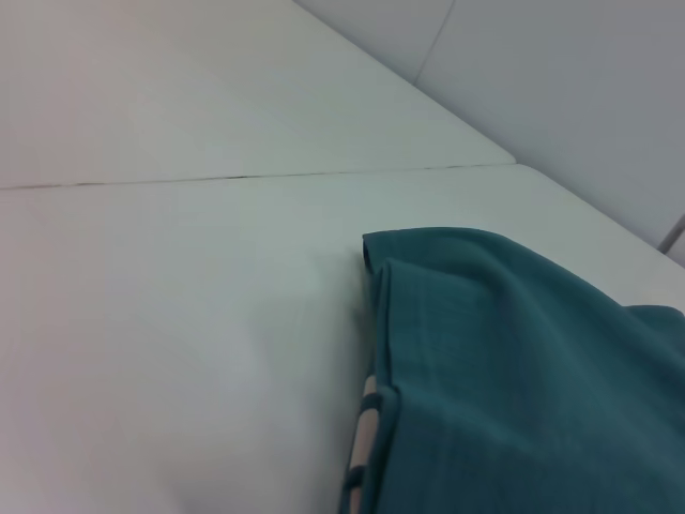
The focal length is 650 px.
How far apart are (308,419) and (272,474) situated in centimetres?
3.7

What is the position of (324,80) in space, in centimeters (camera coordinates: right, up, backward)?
(-1.2, 20.3, -73.2)

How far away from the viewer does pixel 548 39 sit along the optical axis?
781mm

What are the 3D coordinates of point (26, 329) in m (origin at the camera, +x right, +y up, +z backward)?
(-0.121, -0.027, -0.259)

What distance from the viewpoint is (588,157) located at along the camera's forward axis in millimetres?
776

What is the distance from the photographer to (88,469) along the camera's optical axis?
0.220 meters

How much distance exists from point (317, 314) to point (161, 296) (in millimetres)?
84

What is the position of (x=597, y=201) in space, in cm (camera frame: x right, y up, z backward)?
(31.0, 7.1, -77.8)

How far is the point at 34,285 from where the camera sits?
11.04 inches

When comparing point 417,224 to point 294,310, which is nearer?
point 294,310

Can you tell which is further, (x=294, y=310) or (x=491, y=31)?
(x=491, y=31)

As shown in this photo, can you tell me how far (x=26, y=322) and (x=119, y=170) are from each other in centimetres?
14.8

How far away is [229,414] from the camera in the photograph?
0.266 metres

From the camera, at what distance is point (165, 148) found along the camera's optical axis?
43.5 centimetres

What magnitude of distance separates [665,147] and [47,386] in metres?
0.691

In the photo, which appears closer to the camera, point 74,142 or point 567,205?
point 74,142

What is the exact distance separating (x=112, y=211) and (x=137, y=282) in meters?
0.059

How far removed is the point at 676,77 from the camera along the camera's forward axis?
703 mm

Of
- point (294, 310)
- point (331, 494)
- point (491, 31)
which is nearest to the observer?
point (331, 494)

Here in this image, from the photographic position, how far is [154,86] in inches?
20.20

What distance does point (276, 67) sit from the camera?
2.267 feet

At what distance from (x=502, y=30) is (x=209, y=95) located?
0.438m

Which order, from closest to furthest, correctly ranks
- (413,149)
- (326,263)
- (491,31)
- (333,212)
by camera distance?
(326,263) → (333,212) → (413,149) → (491,31)
